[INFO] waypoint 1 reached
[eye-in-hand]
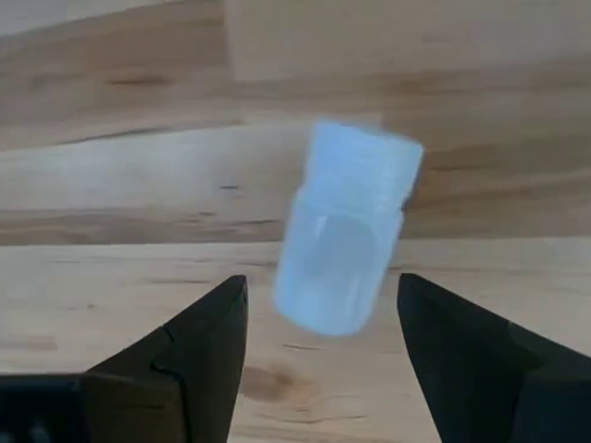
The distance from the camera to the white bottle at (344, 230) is 0.117 metres.
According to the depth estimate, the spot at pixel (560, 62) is 0.115 metres from the camera.
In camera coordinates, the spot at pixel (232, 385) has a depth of 0.088 metres.
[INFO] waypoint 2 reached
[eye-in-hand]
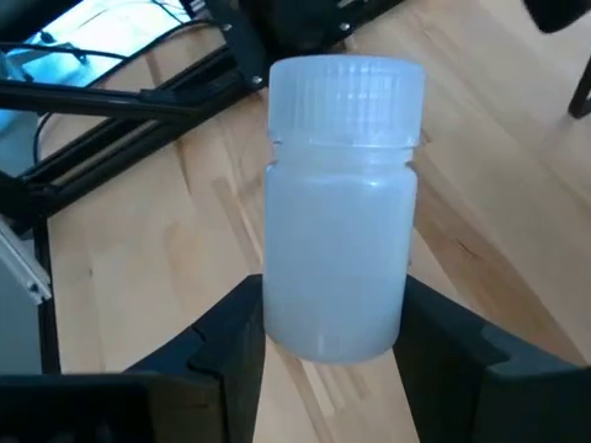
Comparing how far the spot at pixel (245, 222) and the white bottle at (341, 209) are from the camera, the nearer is the white bottle at (341, 209).
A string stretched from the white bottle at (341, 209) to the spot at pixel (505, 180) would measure 0.289 metres.
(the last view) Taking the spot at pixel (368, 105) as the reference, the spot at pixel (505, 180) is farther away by 0.243 metres.
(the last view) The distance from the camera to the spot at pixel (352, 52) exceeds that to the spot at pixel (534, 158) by 0.106 metres.
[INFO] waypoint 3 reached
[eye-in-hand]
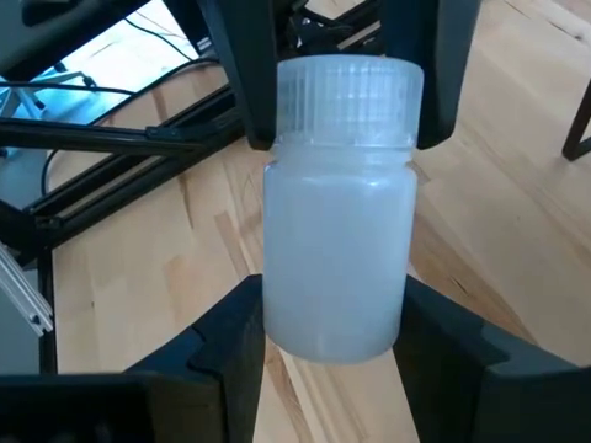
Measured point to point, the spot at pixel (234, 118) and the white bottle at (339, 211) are 0.395 metres apart.
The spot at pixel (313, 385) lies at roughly 0.313 metres from the camera.
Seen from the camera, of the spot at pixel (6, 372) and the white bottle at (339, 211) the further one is the spot at pixel (6, 372).
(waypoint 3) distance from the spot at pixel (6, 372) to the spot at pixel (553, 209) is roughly 0.547 metres
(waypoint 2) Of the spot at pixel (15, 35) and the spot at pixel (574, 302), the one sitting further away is the spot at pixel (15, 35).
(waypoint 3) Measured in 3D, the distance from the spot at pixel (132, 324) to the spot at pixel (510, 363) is 0.396 metres.
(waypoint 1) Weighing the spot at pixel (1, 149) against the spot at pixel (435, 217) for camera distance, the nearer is the spot at pixel (435, 217).
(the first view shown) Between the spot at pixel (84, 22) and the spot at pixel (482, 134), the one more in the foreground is the spot at pixel (482, 134).
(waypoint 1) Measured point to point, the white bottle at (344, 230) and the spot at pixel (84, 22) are 0.124 metres apart.
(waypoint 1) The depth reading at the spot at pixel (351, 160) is 0.111 metres.
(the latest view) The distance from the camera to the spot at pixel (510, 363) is 0.060 metres.
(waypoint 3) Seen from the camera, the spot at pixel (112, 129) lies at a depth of 0.400 metres.
